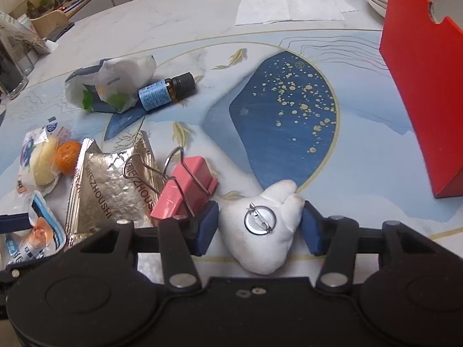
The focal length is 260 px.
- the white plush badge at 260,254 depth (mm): 128
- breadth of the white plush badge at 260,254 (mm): 45
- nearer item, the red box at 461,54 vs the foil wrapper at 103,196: red box
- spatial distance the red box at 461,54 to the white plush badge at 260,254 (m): 0.179
